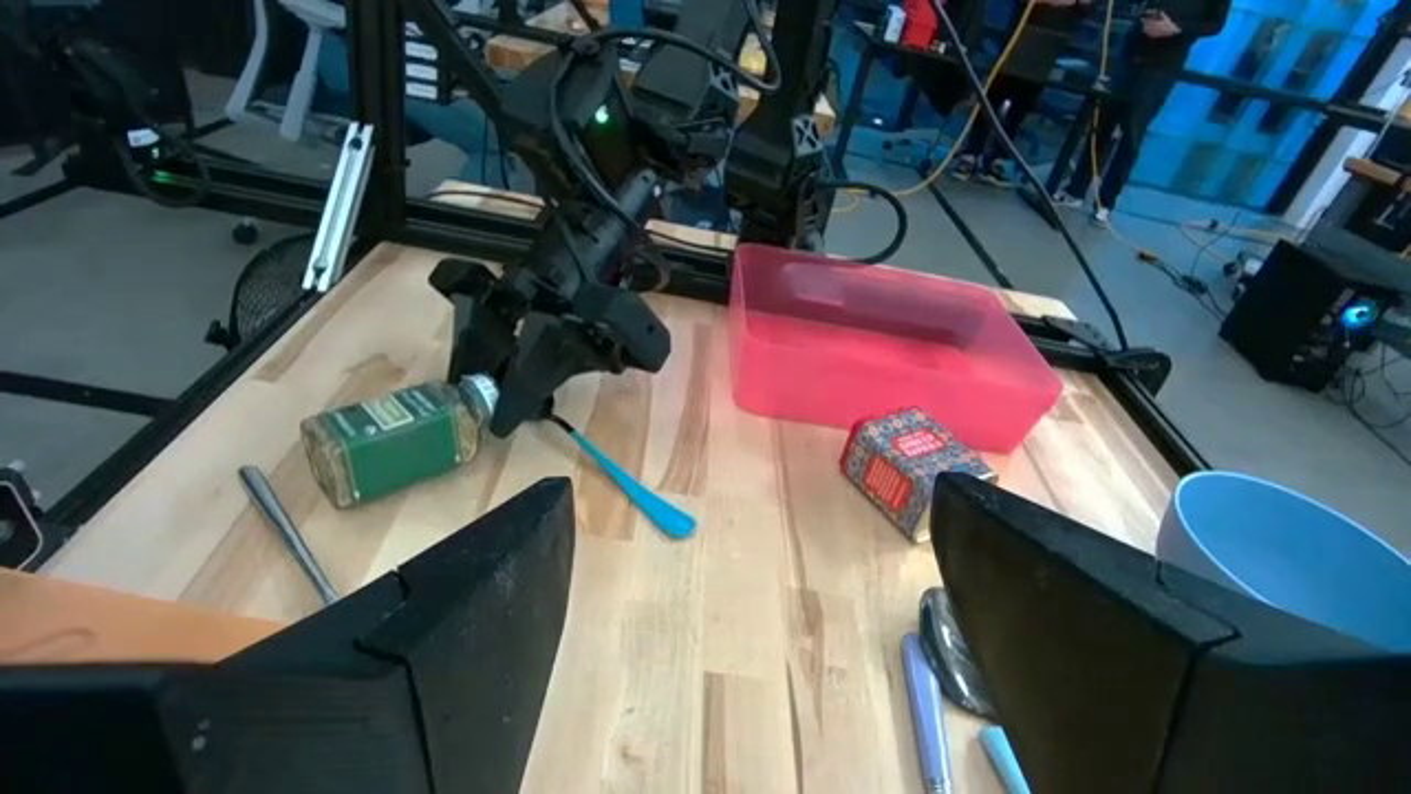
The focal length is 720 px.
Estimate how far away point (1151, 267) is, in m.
3.925
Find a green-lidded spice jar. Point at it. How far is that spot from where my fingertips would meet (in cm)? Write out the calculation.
Where the fingertips would meet: at (771, 515), depth ≈ 10.9 cm
Green-lidded spice jar: at (389, 442), depth ≈ 38.5 cm
Forward = object depth - fingertip depth = 38.5 - 10.9 = 27.6 cm
Right of the fingertips ≈ -17.9 cm
Down from the fingertips ≈ 0.8 cm
Total distance = sqrt(forward^2 + right^2 + down^2) = sqrt(27.6^2 + (-17.9)^2 + 0.8^2) = 32.9 cm
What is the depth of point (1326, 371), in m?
2.877
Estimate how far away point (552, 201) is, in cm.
45.6
